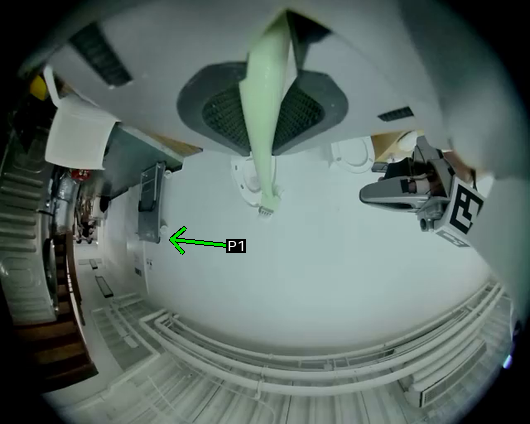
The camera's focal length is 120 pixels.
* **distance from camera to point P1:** 1.48m
